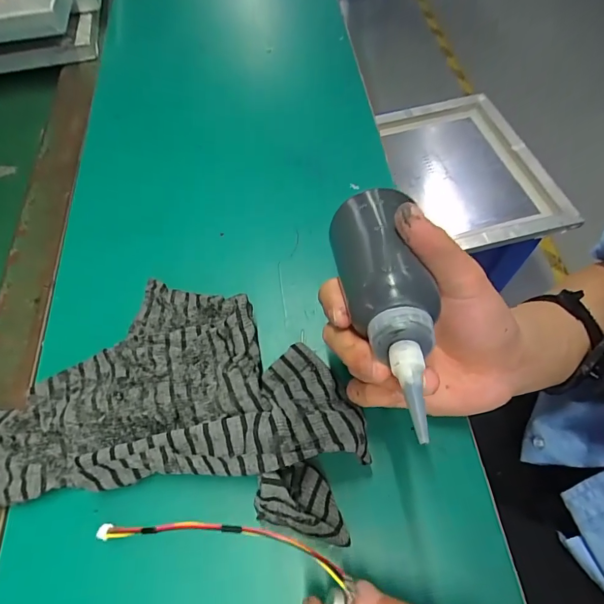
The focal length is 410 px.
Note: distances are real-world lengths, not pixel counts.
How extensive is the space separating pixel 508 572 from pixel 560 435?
0.152 metres

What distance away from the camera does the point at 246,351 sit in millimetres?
274

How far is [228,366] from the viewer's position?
0.270 m

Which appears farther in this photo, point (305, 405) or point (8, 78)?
point (8, 78)

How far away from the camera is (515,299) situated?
1.232 metres

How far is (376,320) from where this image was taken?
189 millimetres

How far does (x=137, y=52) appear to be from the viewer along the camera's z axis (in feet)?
2.650

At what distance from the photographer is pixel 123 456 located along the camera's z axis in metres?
0.238

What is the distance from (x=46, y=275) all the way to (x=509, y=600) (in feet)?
1.325

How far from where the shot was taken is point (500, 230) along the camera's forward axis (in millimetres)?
777

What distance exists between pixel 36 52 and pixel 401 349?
56.8 cm

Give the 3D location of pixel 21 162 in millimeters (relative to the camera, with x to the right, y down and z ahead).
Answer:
(-385, -191, 560)

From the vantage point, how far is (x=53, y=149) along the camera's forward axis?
420 millimetres

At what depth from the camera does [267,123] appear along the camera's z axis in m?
1.156

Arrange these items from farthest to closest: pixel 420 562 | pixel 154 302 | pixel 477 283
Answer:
pixel 154 302, pixel 420 562, pixel 477 283

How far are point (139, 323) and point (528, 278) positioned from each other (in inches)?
48.26

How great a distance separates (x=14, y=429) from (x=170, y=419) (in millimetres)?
107

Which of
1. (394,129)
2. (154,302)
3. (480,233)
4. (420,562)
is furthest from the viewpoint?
(394,129)

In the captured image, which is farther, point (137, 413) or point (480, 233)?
point (480, 233)

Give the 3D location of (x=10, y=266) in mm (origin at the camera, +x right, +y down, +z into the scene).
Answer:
(-252, -31, 352)

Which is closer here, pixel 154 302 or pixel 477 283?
pixel 477 283

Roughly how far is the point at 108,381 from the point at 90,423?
0.095 ft

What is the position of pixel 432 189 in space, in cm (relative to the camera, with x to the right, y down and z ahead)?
(27.7, -23.8, 86.3)
